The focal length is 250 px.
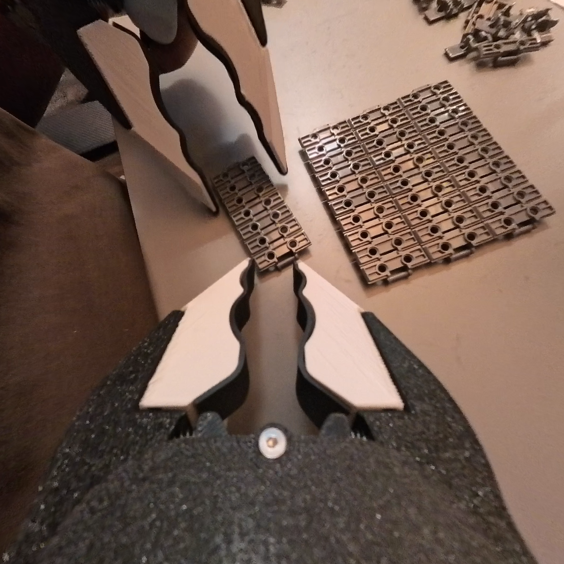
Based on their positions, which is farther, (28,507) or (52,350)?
(52,350)

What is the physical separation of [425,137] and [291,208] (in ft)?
0.330

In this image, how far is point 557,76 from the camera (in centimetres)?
18.0

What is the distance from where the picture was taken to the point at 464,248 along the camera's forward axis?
15.2 cm

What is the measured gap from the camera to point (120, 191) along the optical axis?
0.195 metres

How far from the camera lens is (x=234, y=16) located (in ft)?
0.410

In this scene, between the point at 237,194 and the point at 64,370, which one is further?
the point at 237,194

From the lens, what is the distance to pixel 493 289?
0.144 metres

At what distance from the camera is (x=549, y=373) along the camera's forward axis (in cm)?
13.0

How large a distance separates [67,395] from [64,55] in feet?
0.546

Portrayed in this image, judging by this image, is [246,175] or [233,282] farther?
[246,175]

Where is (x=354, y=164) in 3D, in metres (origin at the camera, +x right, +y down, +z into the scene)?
(0.050, -0.081, 0.171)

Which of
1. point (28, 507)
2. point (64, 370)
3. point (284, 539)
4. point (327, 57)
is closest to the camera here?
point (284, 539)

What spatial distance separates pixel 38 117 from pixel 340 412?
364mm

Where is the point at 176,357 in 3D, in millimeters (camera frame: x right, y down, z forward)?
(-33, 23, 75)

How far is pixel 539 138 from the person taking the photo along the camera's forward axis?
0.168m

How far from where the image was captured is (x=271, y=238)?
16.5 cm

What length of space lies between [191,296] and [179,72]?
8.44 inches

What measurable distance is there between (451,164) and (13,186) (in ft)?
0.927

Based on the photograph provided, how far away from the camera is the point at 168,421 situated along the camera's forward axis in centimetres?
5.8

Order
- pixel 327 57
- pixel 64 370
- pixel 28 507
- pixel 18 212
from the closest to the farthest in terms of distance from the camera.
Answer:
1. pixel 28 507
2. pixel 64 370
3. pixel 18 212
4. pixel 327 57

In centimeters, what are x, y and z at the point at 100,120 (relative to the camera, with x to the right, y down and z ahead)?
(-23.6, -20.9, 31.9)

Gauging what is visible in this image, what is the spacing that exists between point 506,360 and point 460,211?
8.8 centimetres
